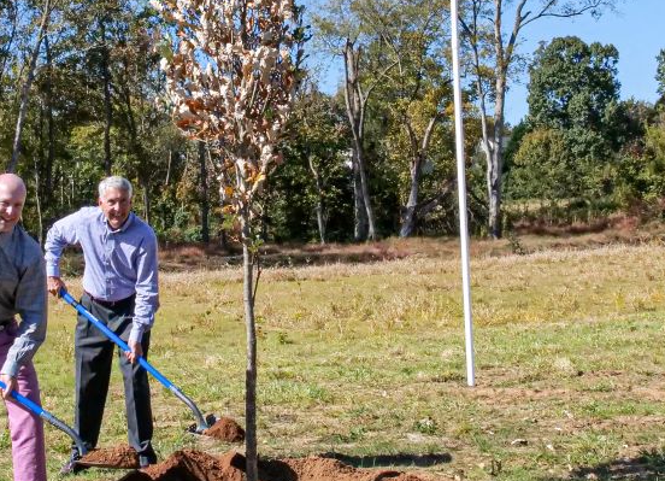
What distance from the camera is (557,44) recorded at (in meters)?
77.1

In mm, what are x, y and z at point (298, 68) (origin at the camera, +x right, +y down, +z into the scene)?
(-199, -997, 6313)

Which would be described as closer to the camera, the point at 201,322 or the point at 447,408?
the point at 447,408

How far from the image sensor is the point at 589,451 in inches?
314

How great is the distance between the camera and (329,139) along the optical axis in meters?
54.7

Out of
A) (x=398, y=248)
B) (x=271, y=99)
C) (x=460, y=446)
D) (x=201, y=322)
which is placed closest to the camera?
(x=271, y=99)

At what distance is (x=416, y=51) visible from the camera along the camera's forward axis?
164ft

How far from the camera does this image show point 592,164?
63.0 metres

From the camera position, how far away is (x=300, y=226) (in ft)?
188

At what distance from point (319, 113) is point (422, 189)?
681 centimetres

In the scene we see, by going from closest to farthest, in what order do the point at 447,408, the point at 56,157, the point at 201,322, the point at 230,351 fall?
the point at 447,408 < the point at 230,351 < the point at 201,322 < the point at 56,157

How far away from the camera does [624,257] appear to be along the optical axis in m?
31.6

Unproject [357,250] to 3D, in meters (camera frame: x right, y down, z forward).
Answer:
(0.92, 0.34, 42.28)

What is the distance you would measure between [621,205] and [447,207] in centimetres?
869

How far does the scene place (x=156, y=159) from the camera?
5634cm

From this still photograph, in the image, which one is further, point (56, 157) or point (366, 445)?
point (56, 157)

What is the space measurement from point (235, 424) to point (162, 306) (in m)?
13.0

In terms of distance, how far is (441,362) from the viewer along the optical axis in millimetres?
13263

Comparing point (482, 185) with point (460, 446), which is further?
point (482, 185)

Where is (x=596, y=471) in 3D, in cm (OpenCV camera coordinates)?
(168, 147, 732)

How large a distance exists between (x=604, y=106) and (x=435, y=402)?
67557mm

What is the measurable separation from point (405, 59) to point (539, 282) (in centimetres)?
2755

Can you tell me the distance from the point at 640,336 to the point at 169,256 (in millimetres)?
29827
